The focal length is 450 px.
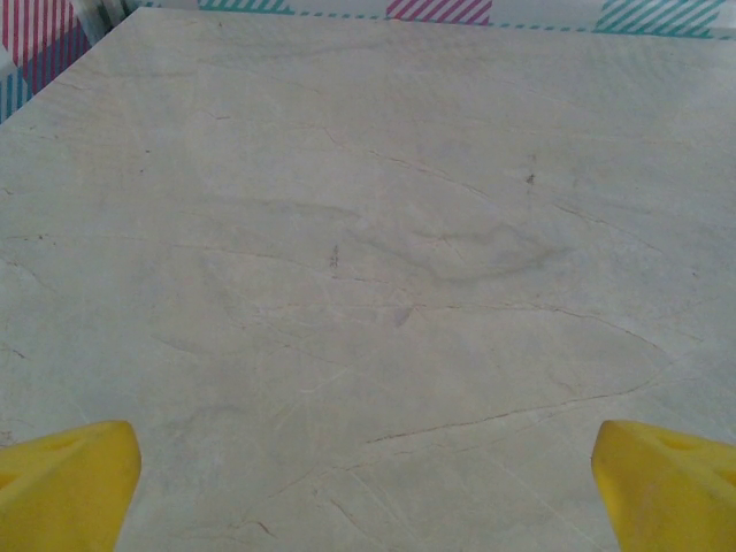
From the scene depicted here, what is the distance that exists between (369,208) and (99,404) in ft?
0.456

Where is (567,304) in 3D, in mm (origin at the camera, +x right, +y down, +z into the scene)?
(84, 11, 184)

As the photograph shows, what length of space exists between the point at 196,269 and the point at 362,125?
0.133m

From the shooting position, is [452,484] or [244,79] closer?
[452,484]

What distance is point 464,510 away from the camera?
136 mm

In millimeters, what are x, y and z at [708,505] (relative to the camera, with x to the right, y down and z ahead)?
(50, 33, 64)

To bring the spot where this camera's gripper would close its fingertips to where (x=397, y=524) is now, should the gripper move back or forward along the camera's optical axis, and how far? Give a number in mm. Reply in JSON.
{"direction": "forward", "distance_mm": 41}

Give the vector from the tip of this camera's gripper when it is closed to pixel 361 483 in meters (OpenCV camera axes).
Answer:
(-0.001, 0.029, 0.048)

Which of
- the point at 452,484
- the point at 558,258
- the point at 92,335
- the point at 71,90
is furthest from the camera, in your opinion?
the point at 71,90

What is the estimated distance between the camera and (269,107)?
28.0 centimetres

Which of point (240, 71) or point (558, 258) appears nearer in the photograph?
point (558, 258)

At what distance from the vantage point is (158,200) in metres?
0.226

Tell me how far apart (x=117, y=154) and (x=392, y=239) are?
165 millimetres

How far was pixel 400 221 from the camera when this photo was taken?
215 millimetres

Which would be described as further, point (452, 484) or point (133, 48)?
point (133, 48)

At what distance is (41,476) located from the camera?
2.67 inches

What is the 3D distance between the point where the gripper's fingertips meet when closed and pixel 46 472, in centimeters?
5.5

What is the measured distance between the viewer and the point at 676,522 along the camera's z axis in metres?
0.071

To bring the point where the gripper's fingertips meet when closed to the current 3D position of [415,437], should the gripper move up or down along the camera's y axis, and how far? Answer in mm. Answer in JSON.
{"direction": "down", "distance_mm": 18}

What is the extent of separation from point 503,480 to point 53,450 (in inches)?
4.79

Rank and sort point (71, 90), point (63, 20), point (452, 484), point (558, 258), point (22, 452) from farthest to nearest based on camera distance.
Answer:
point (63, 20), point (71, 90), point (558, 258), point (452, 484), point (22, 452)

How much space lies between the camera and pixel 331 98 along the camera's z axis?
0.941 ft

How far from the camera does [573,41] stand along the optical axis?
1.112ft

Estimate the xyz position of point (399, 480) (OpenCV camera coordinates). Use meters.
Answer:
(0.012, 0.064, 0.141)

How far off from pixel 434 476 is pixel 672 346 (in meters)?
0.106

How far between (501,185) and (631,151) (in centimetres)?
8.4

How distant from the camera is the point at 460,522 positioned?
0.439 ft
